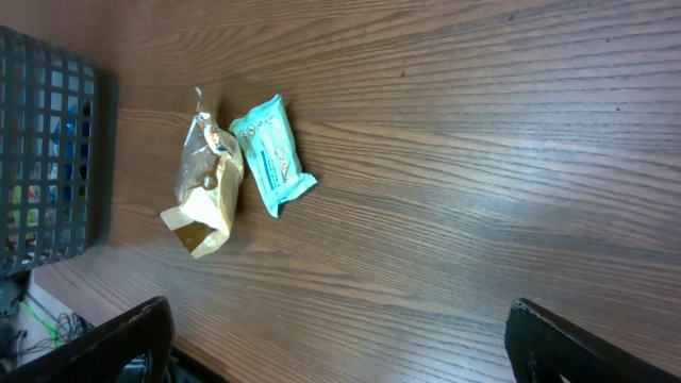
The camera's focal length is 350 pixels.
Prompt: Align with the teal packet at pixel (261, 131): left or right?
Response: left

Prompt: Is the brown packet at pixel (199, 219) right of the gripper or left of it?
Response: left

Prompt: Tell me how far into the scene the brown packet at pixel (199, 219) sits, measured from the camera. No need to be exact. Say it as you would aloud.
Response: forty-two centimetres

